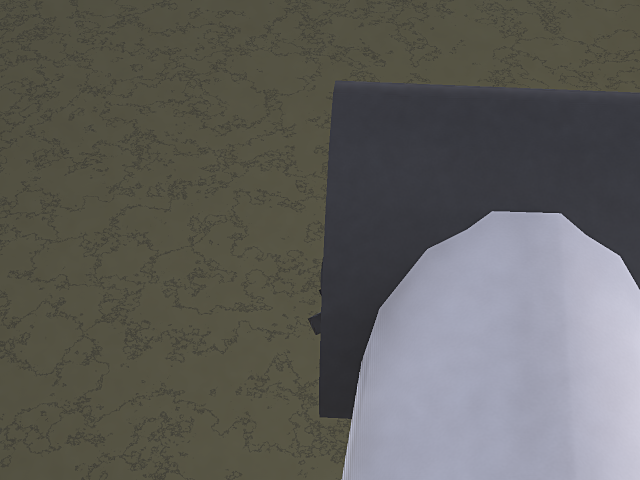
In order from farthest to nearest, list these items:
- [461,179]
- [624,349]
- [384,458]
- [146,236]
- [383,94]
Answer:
[146,236] > [383,94] > [461,179] > [624,349] > [384,458]

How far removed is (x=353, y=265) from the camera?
307 mm

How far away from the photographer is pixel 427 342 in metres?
0.272

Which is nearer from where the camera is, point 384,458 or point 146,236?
point 384,458

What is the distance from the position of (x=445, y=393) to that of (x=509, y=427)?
0.065ft

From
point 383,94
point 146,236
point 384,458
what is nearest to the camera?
point 384,458

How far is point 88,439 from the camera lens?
5.216 feet

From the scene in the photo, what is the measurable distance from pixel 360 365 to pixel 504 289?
57mm

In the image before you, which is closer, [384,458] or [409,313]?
[384,458]

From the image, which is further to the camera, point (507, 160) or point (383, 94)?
point (383, 94)

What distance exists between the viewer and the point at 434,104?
329 mm

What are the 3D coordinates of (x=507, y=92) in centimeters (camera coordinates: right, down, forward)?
(5.8, -4.6, 34.5)

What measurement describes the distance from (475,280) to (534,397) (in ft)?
0.149

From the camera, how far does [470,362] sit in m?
0.259

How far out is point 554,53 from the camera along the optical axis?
7.671 feet

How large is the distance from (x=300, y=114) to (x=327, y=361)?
187.4cm

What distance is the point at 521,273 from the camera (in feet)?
0.931

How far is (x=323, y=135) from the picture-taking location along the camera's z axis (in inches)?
83.49

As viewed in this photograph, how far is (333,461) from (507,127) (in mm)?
1292

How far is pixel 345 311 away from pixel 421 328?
0.116 feet

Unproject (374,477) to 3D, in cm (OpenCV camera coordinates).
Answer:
(1.2, 5.3, 24.8)

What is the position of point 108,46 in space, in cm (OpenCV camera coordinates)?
(-44.3, -40.5, 233.8)

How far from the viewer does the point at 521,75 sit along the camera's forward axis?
2277 millimetres
